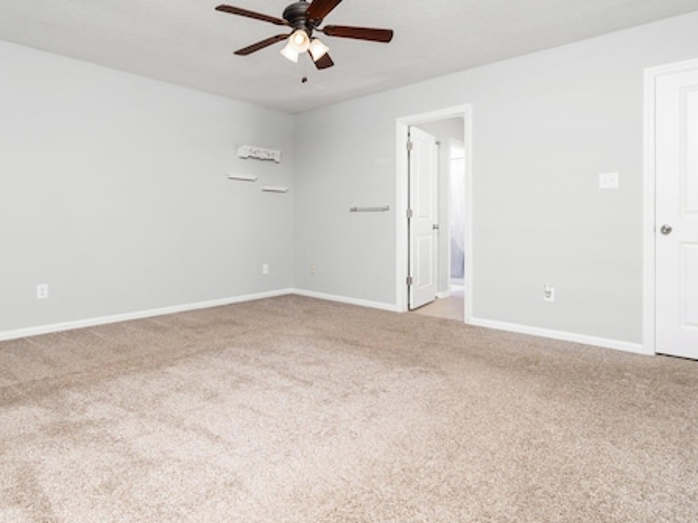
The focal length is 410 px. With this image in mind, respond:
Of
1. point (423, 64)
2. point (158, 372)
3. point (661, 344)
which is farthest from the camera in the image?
point (423, 64)

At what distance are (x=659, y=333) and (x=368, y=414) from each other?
2.46 m

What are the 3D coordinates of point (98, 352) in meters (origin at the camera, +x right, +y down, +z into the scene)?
(-1.93, 0.69, 3.15)

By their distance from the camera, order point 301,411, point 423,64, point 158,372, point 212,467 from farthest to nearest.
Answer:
point 423,64
point 158,372
point 301,411
point 212,467

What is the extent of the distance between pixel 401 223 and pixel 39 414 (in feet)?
12.0

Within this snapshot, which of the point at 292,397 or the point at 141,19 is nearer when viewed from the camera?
the point at 292,397

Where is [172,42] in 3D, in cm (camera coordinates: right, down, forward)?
(-150, -186, 330)

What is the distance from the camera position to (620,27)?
124 inches

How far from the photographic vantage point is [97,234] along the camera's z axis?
3957mm

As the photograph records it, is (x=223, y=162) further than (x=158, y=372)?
Yes

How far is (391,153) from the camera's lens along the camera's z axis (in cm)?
474

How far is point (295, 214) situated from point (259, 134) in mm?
1199

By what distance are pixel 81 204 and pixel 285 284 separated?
2754mm

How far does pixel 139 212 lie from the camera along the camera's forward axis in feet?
13.9

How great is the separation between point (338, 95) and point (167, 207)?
94.0 inches

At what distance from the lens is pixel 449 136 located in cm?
580

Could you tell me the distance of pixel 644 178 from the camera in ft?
10.5

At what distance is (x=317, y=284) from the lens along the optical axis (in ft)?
18.5

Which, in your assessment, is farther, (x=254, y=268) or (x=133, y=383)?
(x=254, y=268)

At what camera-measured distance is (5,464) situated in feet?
5.53

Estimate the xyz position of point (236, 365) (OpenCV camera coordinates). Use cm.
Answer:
(-80, 71, 292)

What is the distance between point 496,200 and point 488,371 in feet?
5.79

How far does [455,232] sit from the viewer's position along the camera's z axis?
7.47 metres
